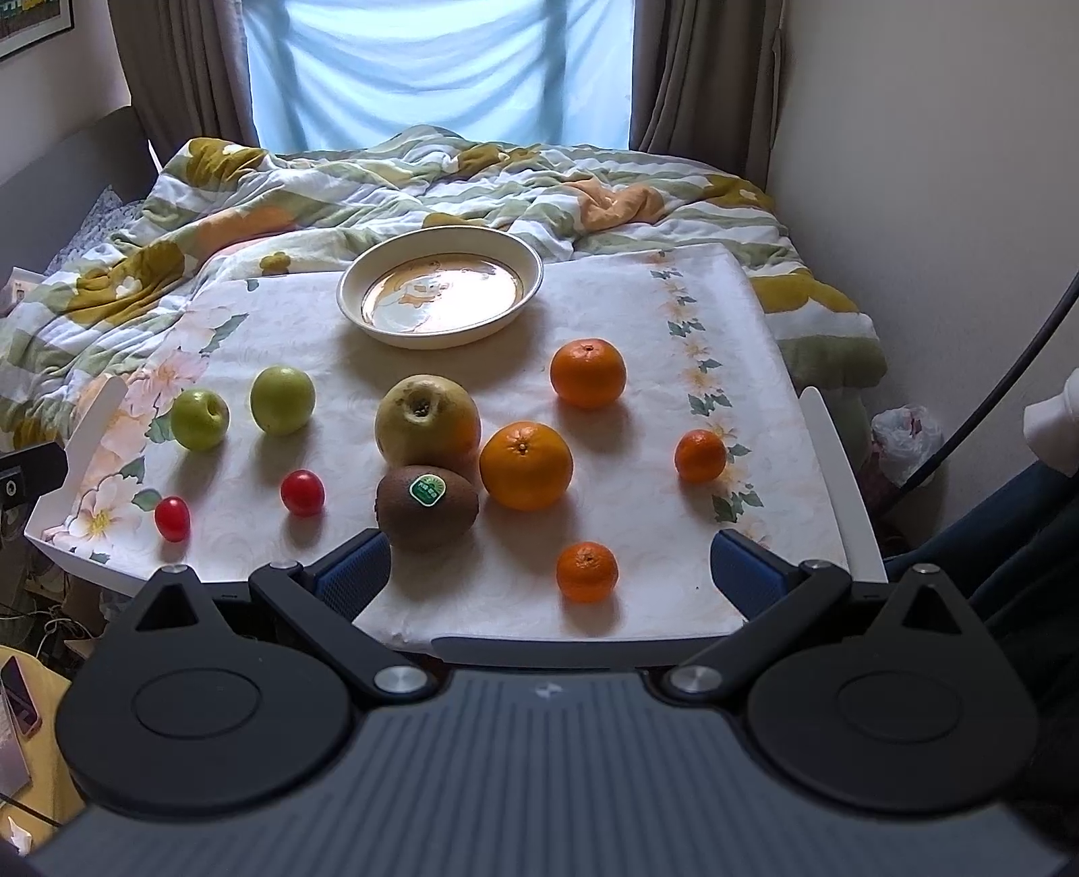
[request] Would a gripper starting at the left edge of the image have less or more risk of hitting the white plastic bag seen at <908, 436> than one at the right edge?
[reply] Less
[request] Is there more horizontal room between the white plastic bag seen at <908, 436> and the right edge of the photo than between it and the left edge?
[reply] No
